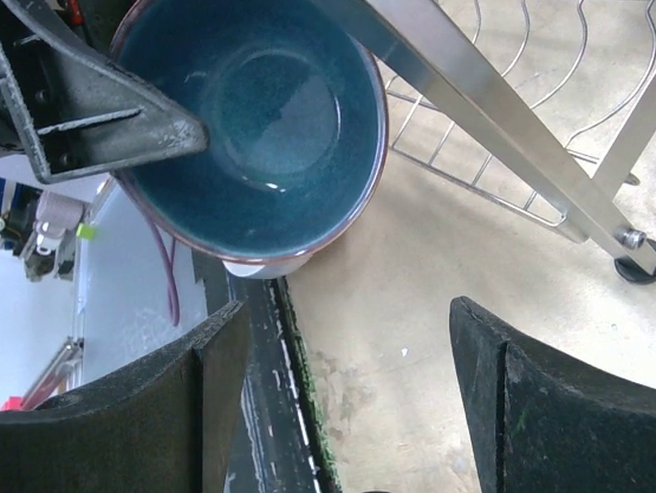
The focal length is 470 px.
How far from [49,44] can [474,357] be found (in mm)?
226

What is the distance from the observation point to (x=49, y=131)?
0.219 meters

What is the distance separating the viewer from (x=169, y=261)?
0.652 m

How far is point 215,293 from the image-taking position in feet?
1.759

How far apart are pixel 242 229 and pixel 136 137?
6.8 cm

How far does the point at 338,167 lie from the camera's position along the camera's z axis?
0.793ft

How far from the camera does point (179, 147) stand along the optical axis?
0.708ft

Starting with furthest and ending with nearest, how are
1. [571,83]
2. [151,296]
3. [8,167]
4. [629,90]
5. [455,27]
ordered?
[8,167] → [151,296] → [571,83] → [629,90] → [455,27]

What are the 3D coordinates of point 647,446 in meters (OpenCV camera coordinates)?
(0.034, 0.022, 0.048)

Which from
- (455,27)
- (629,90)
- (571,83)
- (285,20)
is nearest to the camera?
(455,27)

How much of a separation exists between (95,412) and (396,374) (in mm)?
284

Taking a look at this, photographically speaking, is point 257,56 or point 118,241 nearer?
point 257,56

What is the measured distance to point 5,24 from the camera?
0.684 feet

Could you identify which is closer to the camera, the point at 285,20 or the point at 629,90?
the point at 285,20

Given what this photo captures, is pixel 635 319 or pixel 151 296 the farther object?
pixel 151 296

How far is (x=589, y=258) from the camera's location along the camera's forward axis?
24.9 cm

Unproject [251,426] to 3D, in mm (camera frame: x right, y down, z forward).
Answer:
(-71, 166, 428)

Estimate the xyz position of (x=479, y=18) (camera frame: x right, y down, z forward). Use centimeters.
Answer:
(11.4, -17.2, 34.4)

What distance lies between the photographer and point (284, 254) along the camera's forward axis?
0.238m

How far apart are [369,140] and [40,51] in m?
0.156

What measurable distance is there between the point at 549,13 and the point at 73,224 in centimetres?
127.8

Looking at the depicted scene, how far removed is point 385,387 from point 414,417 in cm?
3.2

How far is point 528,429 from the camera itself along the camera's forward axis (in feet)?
0.260
